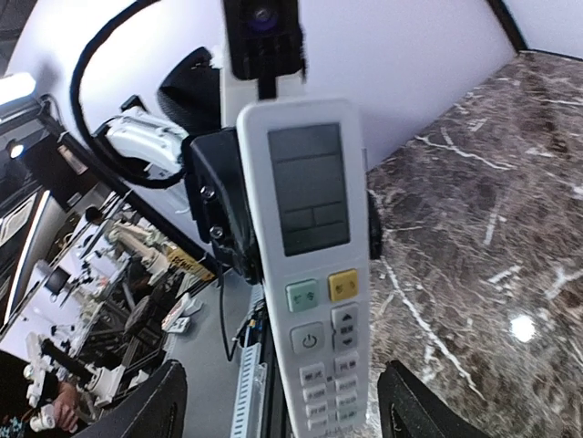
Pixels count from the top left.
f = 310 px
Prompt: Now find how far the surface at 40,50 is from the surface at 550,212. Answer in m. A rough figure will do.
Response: Approximately 1.09 meters.

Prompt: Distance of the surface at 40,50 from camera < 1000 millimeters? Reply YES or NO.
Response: YES

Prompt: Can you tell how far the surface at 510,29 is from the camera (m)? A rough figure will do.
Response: Roughly 0.50 meters.

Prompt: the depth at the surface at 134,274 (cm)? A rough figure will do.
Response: Approximately 282 centimeters.

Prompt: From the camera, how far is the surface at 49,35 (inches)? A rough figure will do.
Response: It's about 22 inches away.

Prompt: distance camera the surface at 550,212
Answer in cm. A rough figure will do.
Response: The camera is 27 centimeters from the surface at 550,212.

